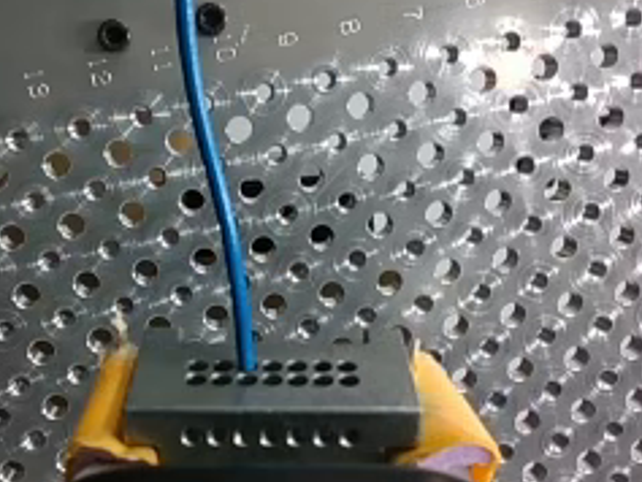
The z-distance from the camera to the worktop located at (632, 253) is 28.8 centimeters.
In this image, the depth of the spot at (610, 282) is roughly 28.9 centimeters.
The picture puts the spot at (201, 6) at a depth of 25.1 centimeters.
Along the camera's viewing axis, the spot at (28, 171) is 25.6 centimeters out.
The camera sees the spot at (480, 296) at a depth of 28.7 centimeters.
The spot at (429, 320) and the spot at (201, 6) sit about 12.8 centimeters from each other.
In this image, the depth of the spot at (253, 177) is roughly 26.6 centimeters.
